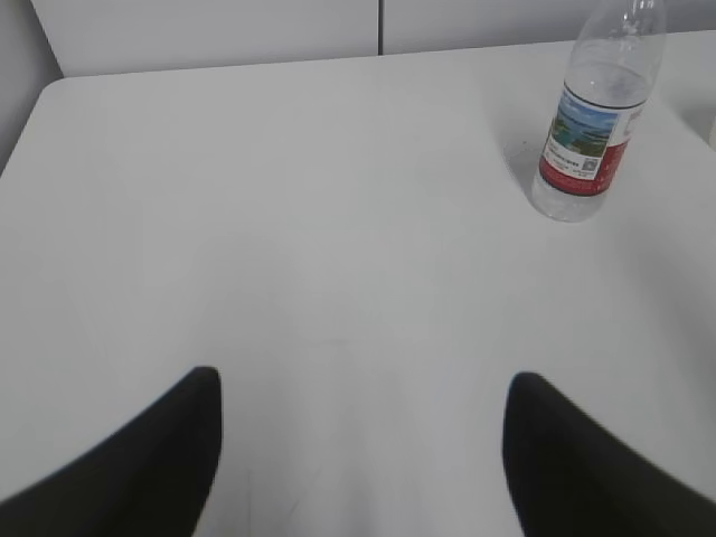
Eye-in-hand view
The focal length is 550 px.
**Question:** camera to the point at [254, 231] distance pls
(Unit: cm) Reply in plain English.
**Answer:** I'd say 51 centimetres.

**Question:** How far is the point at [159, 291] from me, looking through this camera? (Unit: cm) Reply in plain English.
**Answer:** Estimated at 46 centimetres.

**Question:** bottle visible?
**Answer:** yep

